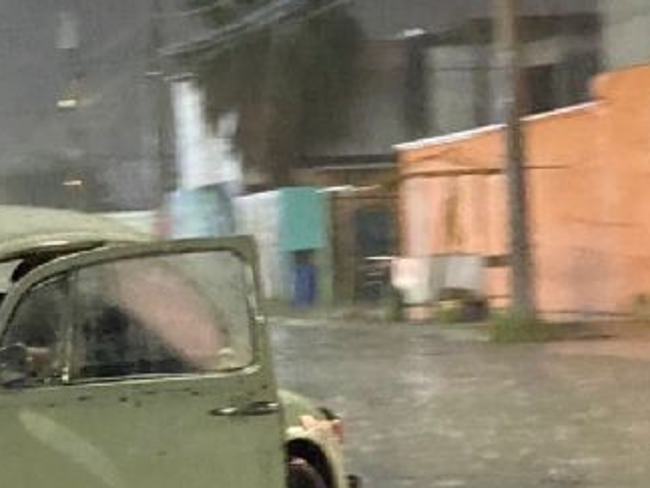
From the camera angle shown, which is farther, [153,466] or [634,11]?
[634,11]

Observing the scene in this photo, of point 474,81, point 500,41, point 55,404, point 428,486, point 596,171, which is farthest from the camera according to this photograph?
point 474,81

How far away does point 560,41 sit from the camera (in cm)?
5527

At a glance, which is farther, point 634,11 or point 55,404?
point 634,11

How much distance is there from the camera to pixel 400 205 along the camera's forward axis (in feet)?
141

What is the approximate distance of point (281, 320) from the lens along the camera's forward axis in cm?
4136

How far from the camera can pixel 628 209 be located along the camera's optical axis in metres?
31.9

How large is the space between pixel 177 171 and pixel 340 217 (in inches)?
913

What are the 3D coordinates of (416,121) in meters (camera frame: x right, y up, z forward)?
(2.86, 3.88, 62.60)

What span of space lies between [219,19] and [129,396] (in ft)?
173

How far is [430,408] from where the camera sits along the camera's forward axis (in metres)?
18.6

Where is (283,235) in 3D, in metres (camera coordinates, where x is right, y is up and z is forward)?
(-1.00, 0.19, 47.19)

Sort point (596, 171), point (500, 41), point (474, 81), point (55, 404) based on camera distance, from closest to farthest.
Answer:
point (55, 404) < point (500, 41) < point (596, 171) < point (474, 81)

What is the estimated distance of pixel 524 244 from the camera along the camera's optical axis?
91.4 feet

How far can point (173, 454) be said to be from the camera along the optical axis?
6.76 meters

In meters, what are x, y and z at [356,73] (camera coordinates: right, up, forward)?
(0.93, 5.27, 60.72)

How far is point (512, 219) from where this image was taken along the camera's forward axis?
2763 centimetres

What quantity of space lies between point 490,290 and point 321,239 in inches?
465

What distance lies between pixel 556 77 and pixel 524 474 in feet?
138

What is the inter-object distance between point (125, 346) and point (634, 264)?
84.2 ft

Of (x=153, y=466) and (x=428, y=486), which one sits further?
(x=428, y=486)

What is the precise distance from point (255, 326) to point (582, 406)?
37.5ft

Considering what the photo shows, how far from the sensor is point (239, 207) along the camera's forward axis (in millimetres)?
51917
